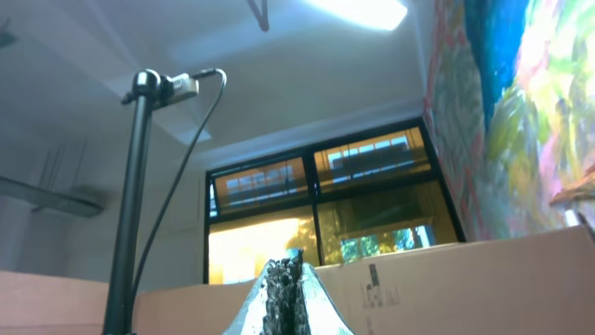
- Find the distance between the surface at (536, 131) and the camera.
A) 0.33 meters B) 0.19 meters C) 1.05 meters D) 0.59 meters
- C) 1.05 meters
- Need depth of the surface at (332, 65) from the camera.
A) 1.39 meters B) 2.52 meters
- B) 2.52 meters
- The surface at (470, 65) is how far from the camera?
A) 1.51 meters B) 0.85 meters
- A) 1.51 meters
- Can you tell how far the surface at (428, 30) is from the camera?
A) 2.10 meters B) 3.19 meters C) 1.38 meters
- A) 2.10 meters
